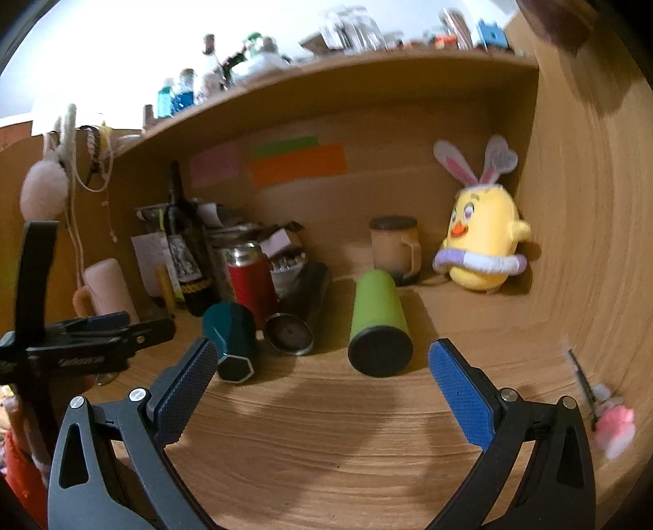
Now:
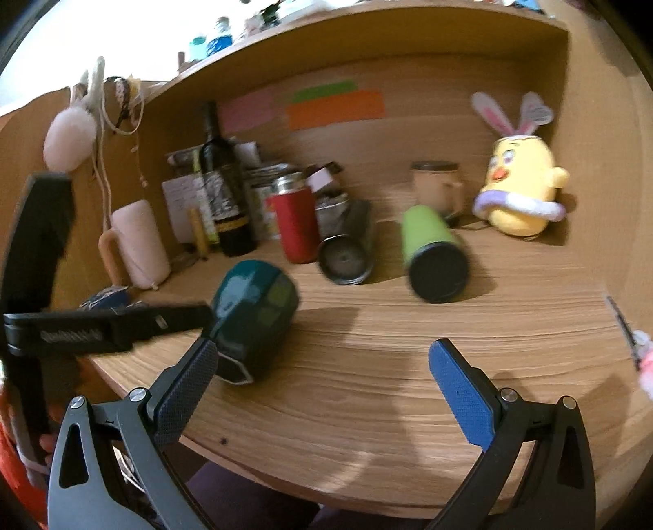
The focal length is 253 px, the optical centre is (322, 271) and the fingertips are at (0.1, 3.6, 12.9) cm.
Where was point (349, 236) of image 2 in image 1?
[293, 316]
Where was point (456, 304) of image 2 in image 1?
[400, 377]
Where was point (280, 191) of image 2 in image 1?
[235, 262]
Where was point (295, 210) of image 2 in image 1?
[249, 282]
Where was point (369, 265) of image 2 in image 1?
[314, 339]
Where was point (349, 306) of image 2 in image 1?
[294, 379]
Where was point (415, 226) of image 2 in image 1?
[363, 300]
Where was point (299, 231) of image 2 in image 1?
[252, 300]
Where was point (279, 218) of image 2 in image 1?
[235, 287]
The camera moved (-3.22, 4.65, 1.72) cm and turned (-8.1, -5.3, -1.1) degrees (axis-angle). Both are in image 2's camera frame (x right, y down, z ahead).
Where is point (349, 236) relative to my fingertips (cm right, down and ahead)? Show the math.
Same point in image 1: (293, 316)
Lens distortion: small
With the camera's turn undone = (293, 316) rotated by (8.1, 5.3, 1.1) degrees = (316, 279)
Disparity in y = 279 − 236 = 43 px
Pixels from centre = 279 − 271 = 8 px
Depth = (focal length × move down − pixels from centre × move ahead) ÷ disparity = (253 × 4.65 − 8 × 1.72) ÷ 43 = (1176.45 − 13.76) ÷ 43 = 1162.69 ÷ 43 = 27.0 cm
Right of the camera = (x − centre x) × depth ÷ focal length = (349 − 322) × 27.0 ÷ 253 = 2.9 cm
Down from the camera = (y − centre y) × depth ÷ focal length = (236 − 271) × 27.0 ÷ 253 = -3.7 cm
From the fingertips = (right, down, depth) − fingertips = (2.9, -3.7, 27.0) − (0.1, 3.6, 12.9) = (2.8, -7.3, 14.1) cm
Would the fingertips close on that exact spot? no
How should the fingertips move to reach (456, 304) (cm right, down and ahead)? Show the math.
Same point in image 1: (400, 377)
Lens distortion: too large to triangulate
Depth by eye ≈ 22.9 cm
Right of the camera ≈ 13.6 cm
Down from the camera ≈ 3.3 cm
From the fingertips = (right, down, depth) − fingertips = (13.6, 3.3, 22.9) − (0.1, 3.6, 12.9) = (13.5, -0.3, 10.0) cm
Would the fingertips close on that exact spot? no
